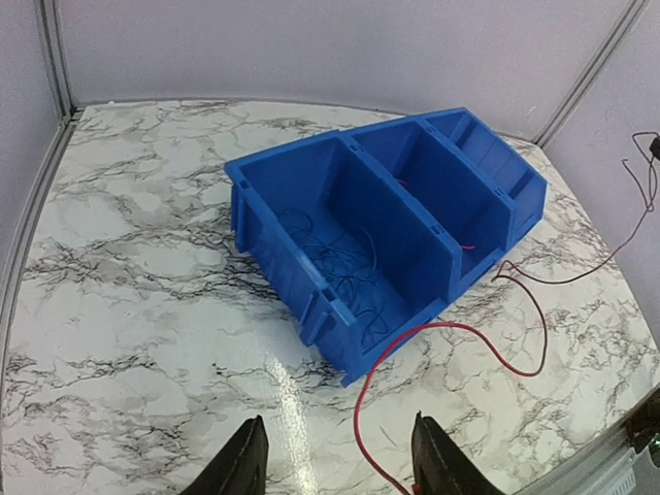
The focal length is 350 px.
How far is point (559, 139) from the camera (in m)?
0.826
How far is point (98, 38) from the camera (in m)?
0.423
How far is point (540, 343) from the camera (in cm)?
44.8
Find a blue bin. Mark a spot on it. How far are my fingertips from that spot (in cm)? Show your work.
Where the fingertips would meet: pixel (339, 435), depth ≈ 9.3 cm
Blue bin: pixel (369, 224), depth ≈ 41.7 cm
Ahead = object depth − fingertip depth = 41.7 − 9.3 = 32.4 cm
Right of the fingertips ≈ 3.9 cm
Down from the fingertips ≈ -8.9 cm
Straight-line distance = √(ahead² + right² + down²) = √(32.4² + 3.9² + (-8.9)²) = 33.8 cm
